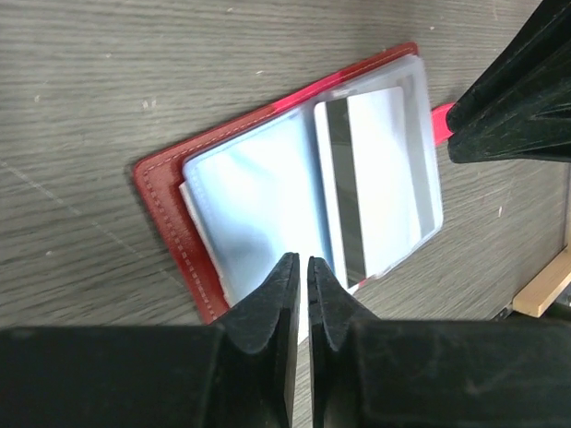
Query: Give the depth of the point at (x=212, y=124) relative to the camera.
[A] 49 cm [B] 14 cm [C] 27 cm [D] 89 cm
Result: B
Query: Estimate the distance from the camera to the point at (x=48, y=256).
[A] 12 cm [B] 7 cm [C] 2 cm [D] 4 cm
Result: A
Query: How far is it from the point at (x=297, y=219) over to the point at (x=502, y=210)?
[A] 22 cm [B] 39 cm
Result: A
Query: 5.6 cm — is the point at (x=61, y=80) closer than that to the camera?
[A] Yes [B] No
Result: B
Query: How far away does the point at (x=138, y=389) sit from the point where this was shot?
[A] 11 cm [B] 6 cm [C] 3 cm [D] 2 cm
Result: C
